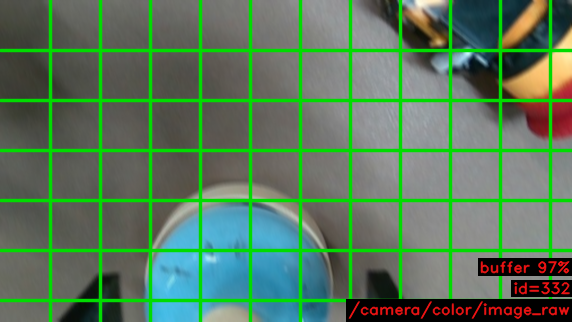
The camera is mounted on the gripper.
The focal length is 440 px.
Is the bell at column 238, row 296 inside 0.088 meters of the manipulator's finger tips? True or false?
True.
